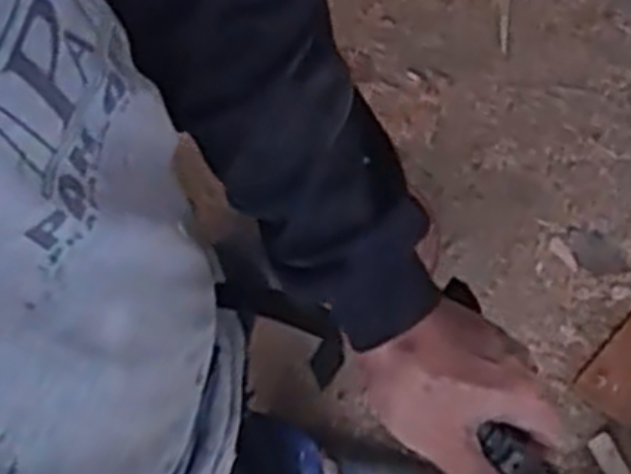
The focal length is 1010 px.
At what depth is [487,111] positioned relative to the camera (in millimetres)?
1532

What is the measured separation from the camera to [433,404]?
491 mm

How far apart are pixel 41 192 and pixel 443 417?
0.831ft

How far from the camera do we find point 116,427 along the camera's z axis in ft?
1.35

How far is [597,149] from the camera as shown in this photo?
1498 millimetres

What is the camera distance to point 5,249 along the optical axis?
0.996ft

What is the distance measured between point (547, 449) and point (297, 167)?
20.0 cm

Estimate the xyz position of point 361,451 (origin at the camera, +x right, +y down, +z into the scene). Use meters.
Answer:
(0.066, 0.292, 1.437)

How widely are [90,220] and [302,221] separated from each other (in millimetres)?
164

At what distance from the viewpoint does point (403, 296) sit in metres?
0.50

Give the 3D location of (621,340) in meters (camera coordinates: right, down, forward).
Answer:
(0.436, 0.149, 1.428)

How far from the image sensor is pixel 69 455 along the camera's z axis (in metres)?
0.38

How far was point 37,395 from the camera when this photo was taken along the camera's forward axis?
346mm

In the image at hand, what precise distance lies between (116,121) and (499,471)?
0.27 metres

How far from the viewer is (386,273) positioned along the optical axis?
0.49 meters

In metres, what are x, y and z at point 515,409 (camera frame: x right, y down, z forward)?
(0.099, 0.085, 0.502)
